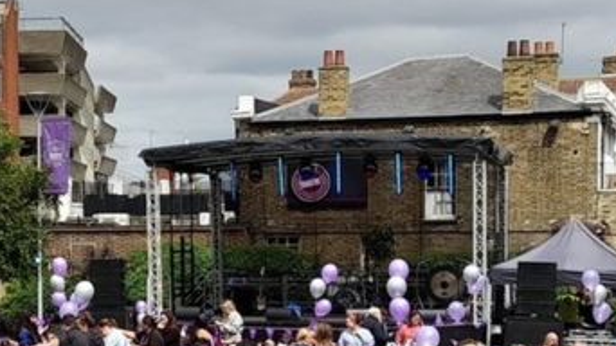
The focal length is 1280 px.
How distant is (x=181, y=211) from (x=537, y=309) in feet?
73.9

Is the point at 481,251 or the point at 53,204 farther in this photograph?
the point at 53,204

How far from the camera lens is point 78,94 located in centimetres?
6674

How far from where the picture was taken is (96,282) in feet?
81.5

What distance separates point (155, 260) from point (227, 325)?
8.29 m

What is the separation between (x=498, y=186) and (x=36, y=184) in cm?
1394

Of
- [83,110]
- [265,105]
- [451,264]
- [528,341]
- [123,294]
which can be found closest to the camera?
[528,341]

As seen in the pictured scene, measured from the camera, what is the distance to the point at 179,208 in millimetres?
44220

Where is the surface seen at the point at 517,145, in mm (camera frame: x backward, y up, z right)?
(-38260, 788, 6005)

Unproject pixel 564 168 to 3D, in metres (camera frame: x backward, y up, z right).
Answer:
(-37.82, 0.11, 7.24)

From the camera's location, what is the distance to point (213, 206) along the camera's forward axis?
32921 millimetres

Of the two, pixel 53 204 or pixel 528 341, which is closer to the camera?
pixel 528 341

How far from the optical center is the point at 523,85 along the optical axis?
3828cm

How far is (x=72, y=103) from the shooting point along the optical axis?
6588 cm

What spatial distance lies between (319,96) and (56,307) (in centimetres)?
1686

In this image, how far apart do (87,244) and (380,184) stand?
1361cm

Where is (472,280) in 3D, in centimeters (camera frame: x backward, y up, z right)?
(-2508, -206, 312)

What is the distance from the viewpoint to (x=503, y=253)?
32071 millimetres

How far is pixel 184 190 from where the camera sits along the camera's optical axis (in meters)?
45.7

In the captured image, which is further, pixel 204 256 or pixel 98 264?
pixel 204 256

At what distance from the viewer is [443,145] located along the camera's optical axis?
88.4 ft

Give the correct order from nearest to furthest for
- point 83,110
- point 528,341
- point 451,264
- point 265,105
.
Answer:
1. point 528,341
2. point 451,264
3. point 265,105
4. point 83,110

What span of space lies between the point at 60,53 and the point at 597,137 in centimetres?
3367
